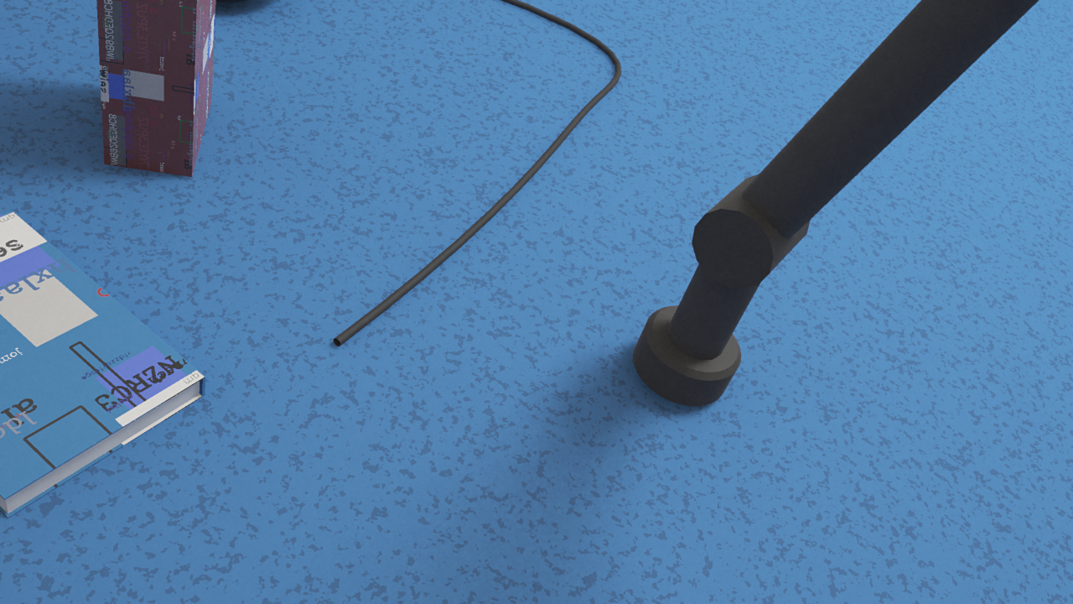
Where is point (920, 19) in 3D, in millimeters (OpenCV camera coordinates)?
(189, -139, 499)

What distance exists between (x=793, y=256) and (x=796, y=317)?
0.255ft

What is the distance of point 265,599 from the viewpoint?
521 mm

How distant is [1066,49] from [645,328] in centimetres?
97.0

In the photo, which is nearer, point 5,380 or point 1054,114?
point 5,380

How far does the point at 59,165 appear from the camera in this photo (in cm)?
70.9

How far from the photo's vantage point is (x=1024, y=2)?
0.47m

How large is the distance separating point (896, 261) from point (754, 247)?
0.34m

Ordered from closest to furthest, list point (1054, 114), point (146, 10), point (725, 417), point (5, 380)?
point (5, 380) → point (146, 10) → point (725, 417) → point (1054, 114)

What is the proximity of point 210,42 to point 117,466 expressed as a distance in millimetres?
339

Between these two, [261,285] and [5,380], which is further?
[261,285]

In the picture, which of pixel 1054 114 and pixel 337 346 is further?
pixel 1054 114

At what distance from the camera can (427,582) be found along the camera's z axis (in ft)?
1.81

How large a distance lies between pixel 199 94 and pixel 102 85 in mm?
64

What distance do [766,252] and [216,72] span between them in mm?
490

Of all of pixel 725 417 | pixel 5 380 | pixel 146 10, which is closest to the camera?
pixel 5 380

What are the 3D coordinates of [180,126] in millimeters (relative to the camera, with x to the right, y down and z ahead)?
(-247, -122, 703)

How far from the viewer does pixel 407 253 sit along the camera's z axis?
2.411 feet

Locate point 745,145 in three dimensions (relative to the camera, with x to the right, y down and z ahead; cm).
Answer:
(19.9, -14.9, 96.2)

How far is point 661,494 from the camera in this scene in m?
0.64

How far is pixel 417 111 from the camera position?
86.5 cm

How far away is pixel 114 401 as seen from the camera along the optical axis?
1.843 ft

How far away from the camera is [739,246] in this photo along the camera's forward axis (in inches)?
23.82
